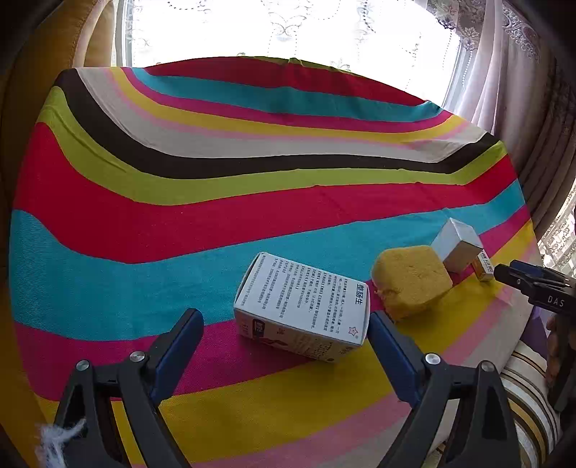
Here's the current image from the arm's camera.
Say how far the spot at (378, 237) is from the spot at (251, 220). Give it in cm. 12.5 centimetres
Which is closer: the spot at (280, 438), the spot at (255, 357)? the spot at (280, 438)
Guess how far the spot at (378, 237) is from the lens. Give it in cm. 20.7 centimetres
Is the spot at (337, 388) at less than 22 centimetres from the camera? yep
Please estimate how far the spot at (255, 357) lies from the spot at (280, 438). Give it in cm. 5.5 centimetres
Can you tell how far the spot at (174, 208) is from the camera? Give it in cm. 19.7 centimetres
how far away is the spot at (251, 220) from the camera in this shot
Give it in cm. 20.1 centimetres
